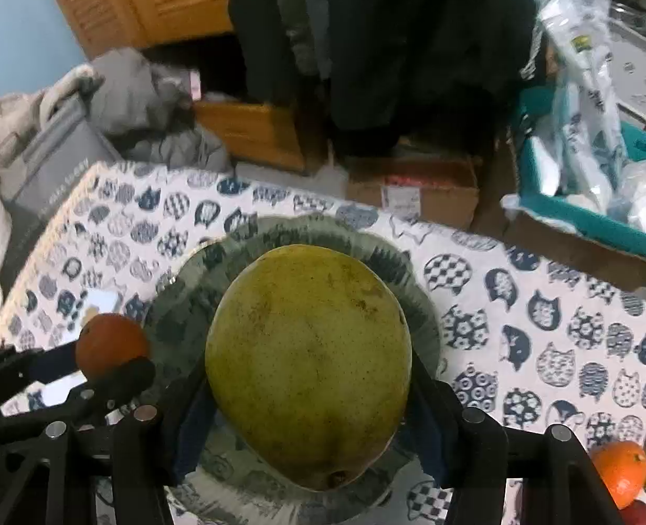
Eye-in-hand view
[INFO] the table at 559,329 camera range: 224 millimeters
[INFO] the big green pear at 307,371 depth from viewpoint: 71 millimeters
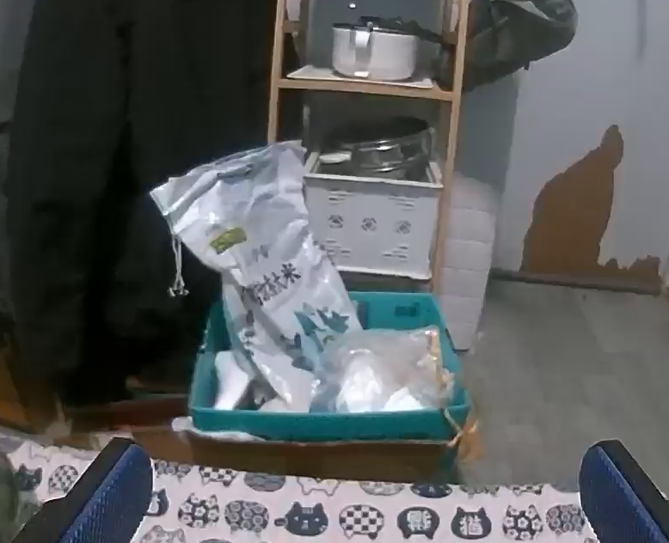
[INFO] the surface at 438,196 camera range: 824 millimeters
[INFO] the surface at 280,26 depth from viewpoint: 782 millimeters
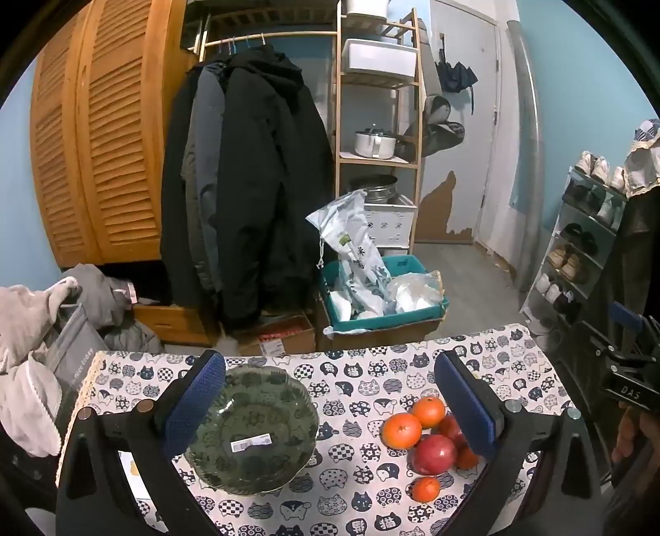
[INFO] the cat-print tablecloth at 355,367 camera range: 492 millimeters
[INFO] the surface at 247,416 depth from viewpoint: 404 millimeters
